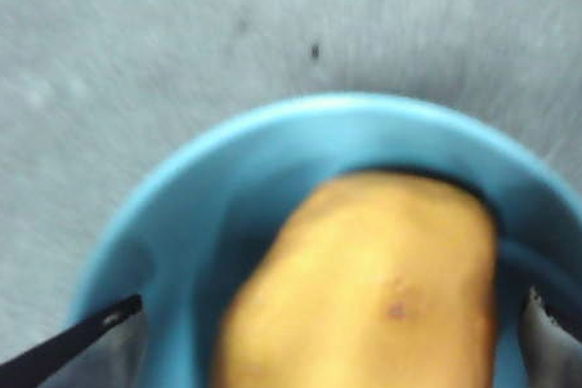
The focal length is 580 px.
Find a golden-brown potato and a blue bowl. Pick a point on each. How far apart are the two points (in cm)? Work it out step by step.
Golden-brown potato: pixel (356, 331), depth ≈ 11.7 cm
Blue bowl: pixel (170, 266), depth ≈ 14.1 cm
Difference across the image ≈ 4.5 cm
Depth difference = 14.1 − 11.7 = 2.4 cm
Distance = √(difference across the image² + depth difference²) = √(4.5² + 2.4²) = 5.1 cm
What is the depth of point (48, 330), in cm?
17.6
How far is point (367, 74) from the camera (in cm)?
18.2
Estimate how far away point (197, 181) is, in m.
0.131
